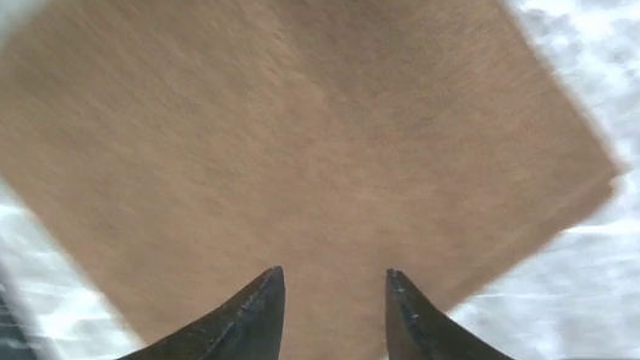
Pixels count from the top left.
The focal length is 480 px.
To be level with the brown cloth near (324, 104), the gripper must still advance 109 mm.
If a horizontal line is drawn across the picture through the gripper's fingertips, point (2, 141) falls above it.
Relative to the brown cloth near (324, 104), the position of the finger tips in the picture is lower.
